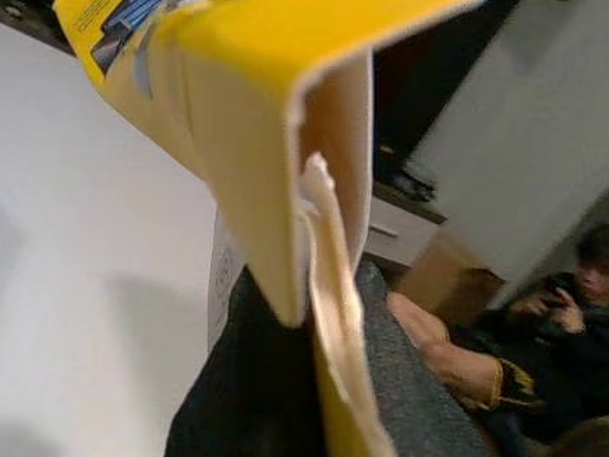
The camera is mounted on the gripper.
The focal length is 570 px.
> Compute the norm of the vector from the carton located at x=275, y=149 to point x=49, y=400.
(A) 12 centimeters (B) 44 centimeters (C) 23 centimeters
C
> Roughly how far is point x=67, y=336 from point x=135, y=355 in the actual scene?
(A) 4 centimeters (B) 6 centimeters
A
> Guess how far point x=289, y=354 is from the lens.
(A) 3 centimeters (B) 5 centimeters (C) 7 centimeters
C
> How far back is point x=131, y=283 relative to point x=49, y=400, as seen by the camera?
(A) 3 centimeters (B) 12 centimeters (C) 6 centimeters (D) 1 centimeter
B
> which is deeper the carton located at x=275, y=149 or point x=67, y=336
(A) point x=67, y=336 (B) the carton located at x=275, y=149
A
